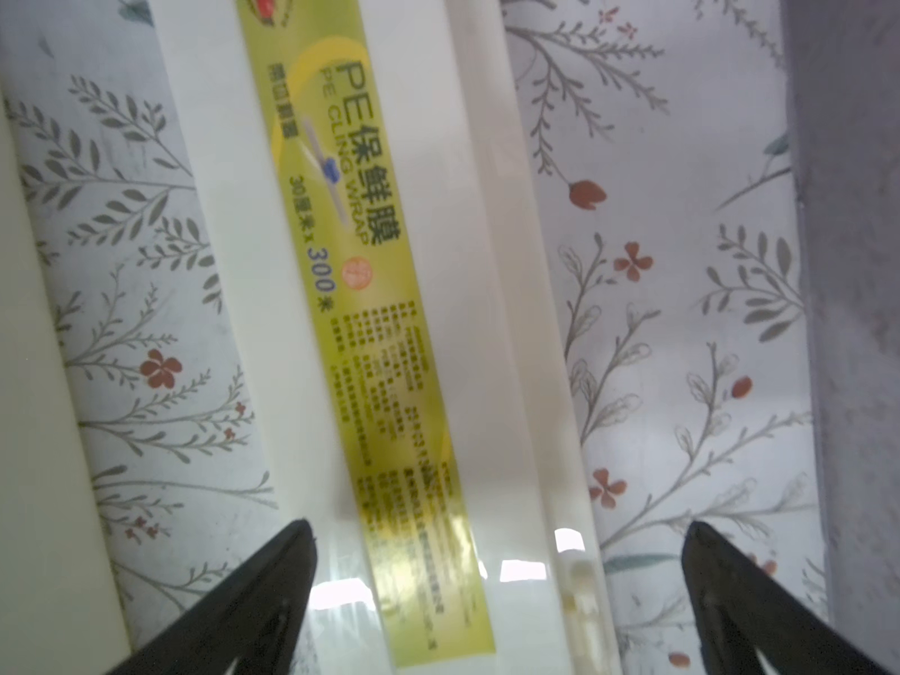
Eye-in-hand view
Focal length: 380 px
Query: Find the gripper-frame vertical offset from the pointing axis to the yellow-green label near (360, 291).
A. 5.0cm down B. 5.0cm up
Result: B
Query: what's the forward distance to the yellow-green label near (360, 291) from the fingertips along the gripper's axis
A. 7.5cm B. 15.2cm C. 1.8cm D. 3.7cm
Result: D
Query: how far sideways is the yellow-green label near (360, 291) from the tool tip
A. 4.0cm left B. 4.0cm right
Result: A
